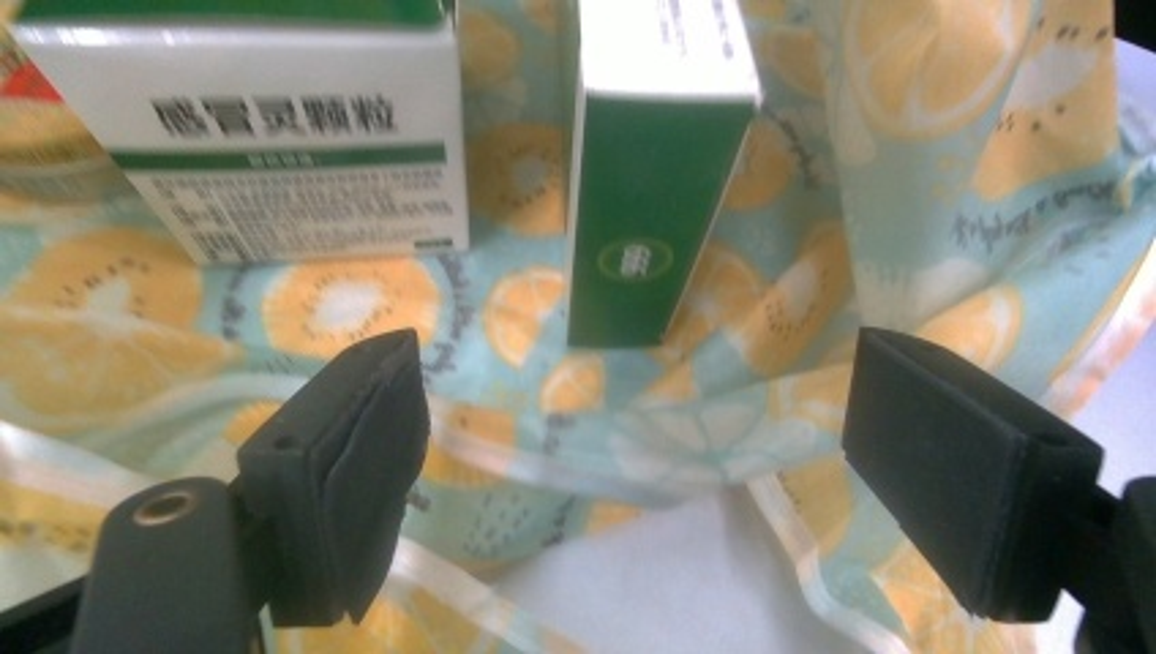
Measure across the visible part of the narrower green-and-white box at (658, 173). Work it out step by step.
Actual size ≈ 2.7 cm
Edge pixels: (582, 171), (731, 176)
Size in the image = √((731 - 582)² + (176 - 171)²) = 149 px
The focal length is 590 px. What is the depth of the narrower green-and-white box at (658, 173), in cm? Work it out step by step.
Distance = focal length · actual size / size in the image = 590 · 2.7 / 149 = 10.7 cm
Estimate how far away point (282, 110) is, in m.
0.122
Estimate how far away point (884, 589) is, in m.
0.140
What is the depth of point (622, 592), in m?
0.142
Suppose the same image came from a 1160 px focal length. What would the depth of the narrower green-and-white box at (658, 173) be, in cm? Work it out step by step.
Distance = focal length · actual size / size in the image = 1160 · 2.7 / 149 = 21.0 cm
